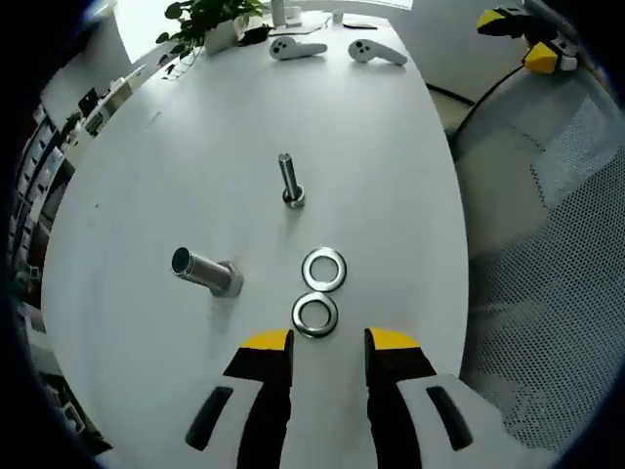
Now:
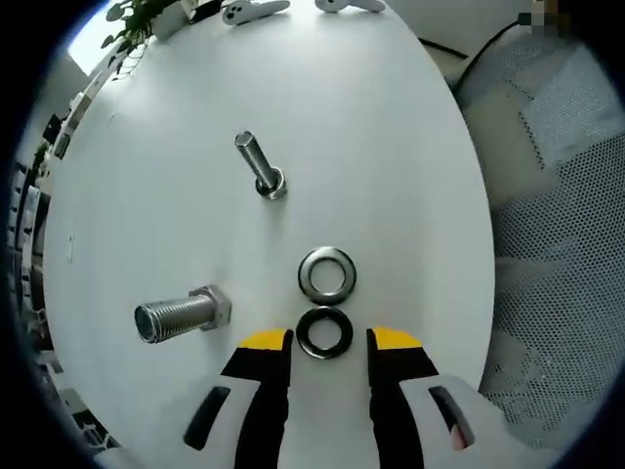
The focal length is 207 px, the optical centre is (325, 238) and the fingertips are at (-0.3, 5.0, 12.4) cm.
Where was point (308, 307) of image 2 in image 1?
[305, 291]
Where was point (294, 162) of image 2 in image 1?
[313, 184]
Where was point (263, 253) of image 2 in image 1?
[277, 245]
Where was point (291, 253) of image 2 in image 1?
[299, 250]
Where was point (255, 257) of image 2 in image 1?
[270, 247]
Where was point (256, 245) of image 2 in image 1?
[273, 239]
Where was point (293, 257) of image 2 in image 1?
[300, 252]
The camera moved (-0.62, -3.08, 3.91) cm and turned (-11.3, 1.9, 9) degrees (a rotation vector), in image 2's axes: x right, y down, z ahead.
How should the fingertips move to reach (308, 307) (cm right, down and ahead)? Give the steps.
Same point in image 1: (305, 291)
Lens distortion: small
Corrected for the turn = (305, 291) rotated by (11.3, -1.9, -9) degrees = (304, 252)
Parallax in y = 252 - 307 = -55 px
Pixels from centre = 252 - 238 = 14 px
Depth = (focal length * move down - pixels from centre * move ahead) / parallax = (207 * (-3.08) - 14 * 3.91) / (-55) = (-637.56 - 54.74) / (-55) = -692.3 / (-55) = 12.6 cm
Right of the camera ~ -1.1 cm
Down from the camera ~ 4.4 cm
From the fingertips = (right, down, depth) - fingertips = (-1.1, 4.4, 12.6) - (-0.3, 5.0, 12.4) = (-0.8, -0.6, 0.2) cm
Would closing now pinch that exact spot? yes
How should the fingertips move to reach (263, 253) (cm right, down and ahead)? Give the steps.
Same point in image 1: (277, 245)
Lens distortion: small
Corrected for the turn = (277, 245) rotated by (11.3, -1.9, -9) degrees = (268, 212)
Parallax in y = 212 - 253 = -41 px
Pixels from centre = 212 - 238 = -26 px
Depth = (focal length * move down - pixels from centre * move ahead) / parallax = (207 * (-3.08) - (-26) * 3.91) / (-41) = (-637.56 - (-101.66)) / (-41) = -535.9 / (-41) = 13.1 cm
Right of the camera ~ -4.1 cm
Down from the camera ~ 1.0 cm
From the fingertips = (right, down, depth) - fingertips = (-4.1, 1.0, 13.1) - (-0.3, 5.0, 12.4) = (-3.8, -4.0, 0.7) cm
Would closing now pinch that exact spot? no
